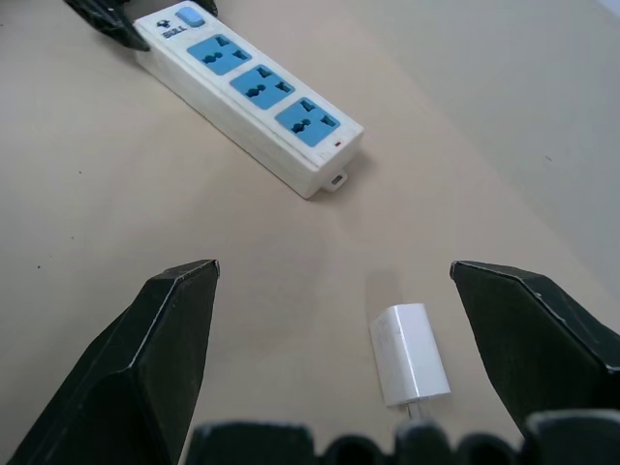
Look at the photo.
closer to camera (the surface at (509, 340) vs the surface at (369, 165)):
surface at (509, 340)
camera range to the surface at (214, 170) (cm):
26
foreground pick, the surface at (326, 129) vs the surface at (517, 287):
surface at (517, 287)
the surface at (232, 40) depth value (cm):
28
